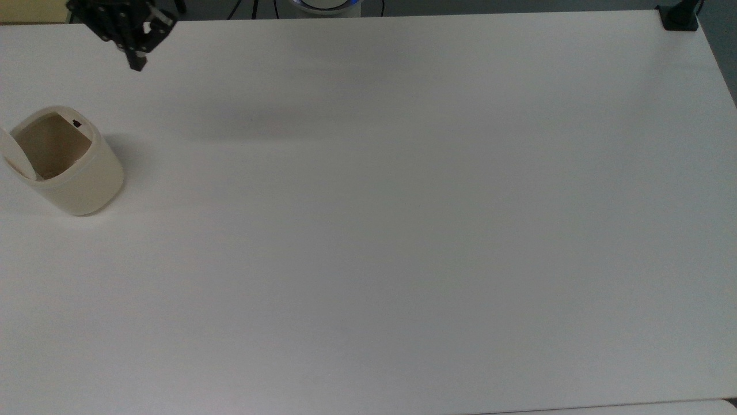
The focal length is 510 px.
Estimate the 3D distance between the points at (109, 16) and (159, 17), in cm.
5.7
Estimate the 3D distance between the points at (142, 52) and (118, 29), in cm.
4.2
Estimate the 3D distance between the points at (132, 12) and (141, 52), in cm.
7.2
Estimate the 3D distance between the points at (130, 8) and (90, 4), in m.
0.051
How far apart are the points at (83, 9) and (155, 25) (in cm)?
8.4
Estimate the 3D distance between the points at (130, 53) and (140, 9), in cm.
8.8
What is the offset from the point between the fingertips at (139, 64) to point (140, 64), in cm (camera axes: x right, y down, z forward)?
0.6, 0.3, -1.1
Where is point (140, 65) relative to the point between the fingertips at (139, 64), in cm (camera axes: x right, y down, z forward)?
0.6, 0.4, -1.1
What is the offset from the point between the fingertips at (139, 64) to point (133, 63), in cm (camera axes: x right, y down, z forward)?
-0.1, 0.3, -1.5
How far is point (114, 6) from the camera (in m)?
0.579
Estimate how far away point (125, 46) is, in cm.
63.6
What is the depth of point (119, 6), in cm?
57.7
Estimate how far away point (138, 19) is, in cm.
58.9
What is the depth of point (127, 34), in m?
0.606
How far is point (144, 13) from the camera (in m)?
0.579
